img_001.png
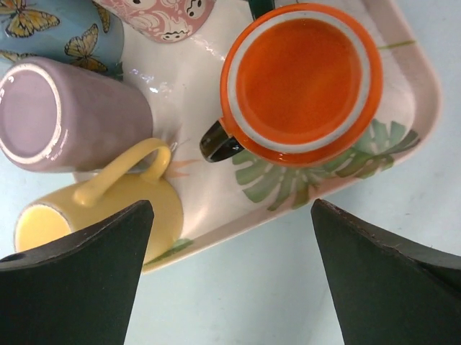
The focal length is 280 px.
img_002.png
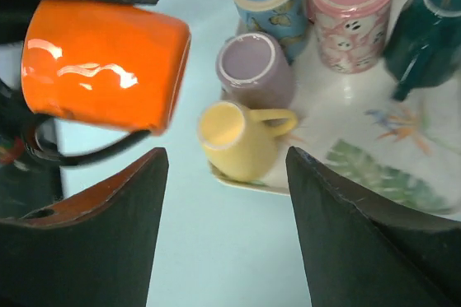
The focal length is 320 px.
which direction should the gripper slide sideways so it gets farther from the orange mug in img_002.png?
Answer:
Right.
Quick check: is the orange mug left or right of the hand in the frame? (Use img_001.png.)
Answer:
Right.
